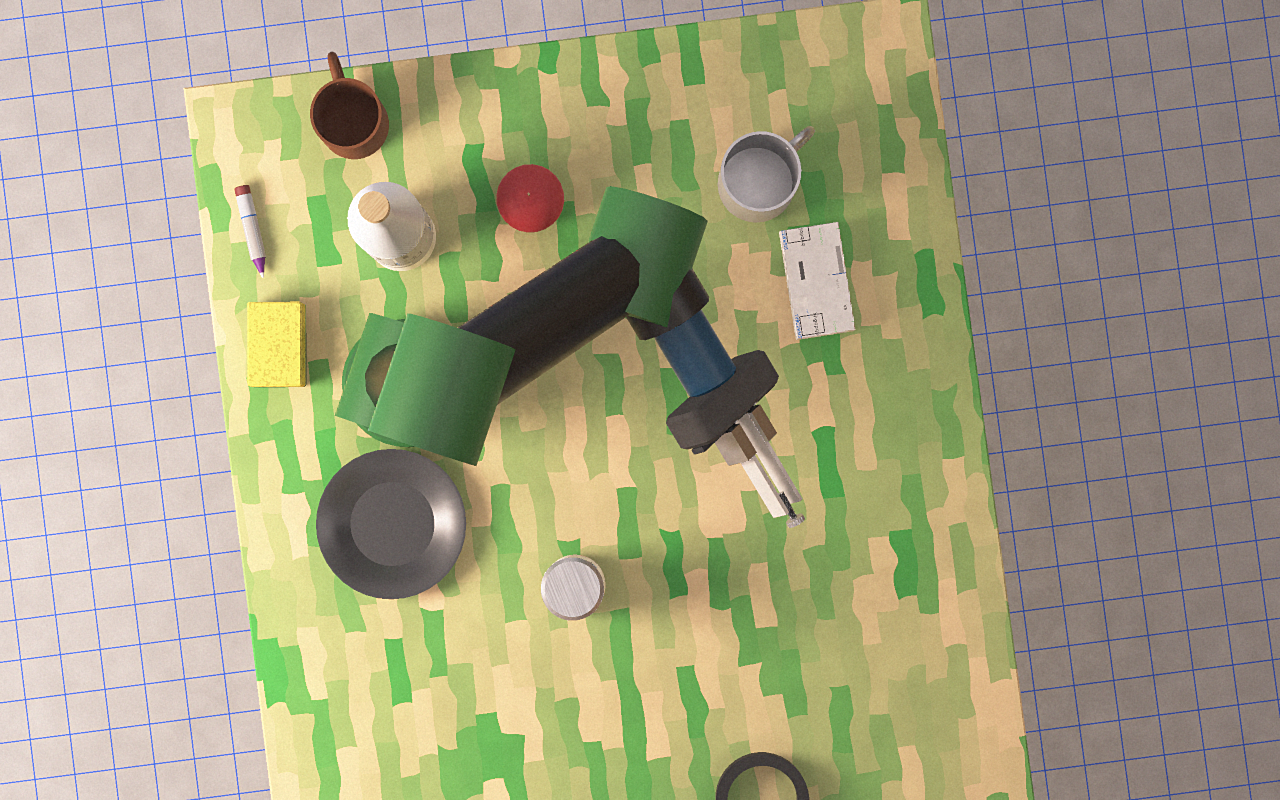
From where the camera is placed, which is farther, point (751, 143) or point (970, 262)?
point (970, 262)

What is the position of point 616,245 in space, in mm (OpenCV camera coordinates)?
(-23, -150, 2508)

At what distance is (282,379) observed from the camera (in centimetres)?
279.3

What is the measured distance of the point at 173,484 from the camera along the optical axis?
11.455 feet

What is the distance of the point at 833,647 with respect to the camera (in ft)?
9.26

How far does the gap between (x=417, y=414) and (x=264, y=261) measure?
0.55 metres

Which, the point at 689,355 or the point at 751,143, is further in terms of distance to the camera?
the point at 751,143

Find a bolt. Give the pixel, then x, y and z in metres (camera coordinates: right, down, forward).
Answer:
(792,516), at (0.154, 0.118, 2.624)

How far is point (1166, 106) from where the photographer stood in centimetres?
351.0

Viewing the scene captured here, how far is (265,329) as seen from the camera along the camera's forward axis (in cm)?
279.4

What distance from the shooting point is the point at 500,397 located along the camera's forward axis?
240.8 centimetres

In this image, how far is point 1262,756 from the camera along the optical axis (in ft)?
11.42

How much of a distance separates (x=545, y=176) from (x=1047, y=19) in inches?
40.19

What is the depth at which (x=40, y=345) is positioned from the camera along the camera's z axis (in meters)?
3.50

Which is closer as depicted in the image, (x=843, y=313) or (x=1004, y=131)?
(x=843, y=313)

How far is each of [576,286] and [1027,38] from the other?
1.26 meters

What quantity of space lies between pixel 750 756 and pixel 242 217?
0.80 meters

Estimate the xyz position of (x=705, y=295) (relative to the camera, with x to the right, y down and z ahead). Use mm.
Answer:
(65, -103, 2557)

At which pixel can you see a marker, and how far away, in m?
(251, 227), 2.820 m
